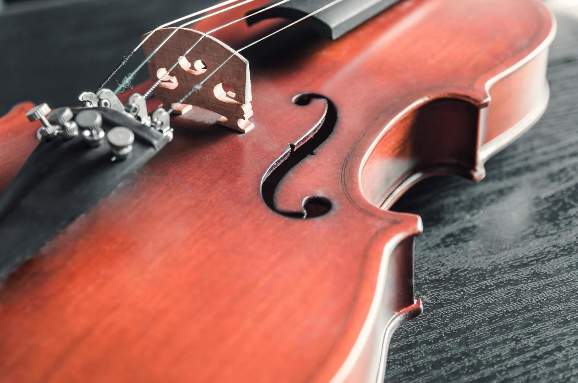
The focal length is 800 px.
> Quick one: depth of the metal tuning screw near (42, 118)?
Around 22.4 centimetres.
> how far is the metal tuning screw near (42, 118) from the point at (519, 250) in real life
~16.7 centimetres
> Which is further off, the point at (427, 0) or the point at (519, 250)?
I think the point at (427, 0).
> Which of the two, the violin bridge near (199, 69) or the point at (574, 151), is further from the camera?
The point at (574, 151) is the farther one.
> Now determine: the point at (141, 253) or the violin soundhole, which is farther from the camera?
The violin soundhole is the more distant one.
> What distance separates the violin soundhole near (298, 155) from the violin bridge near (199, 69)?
4.2 centimetres
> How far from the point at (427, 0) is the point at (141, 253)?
Just about 17.8 centimetres.
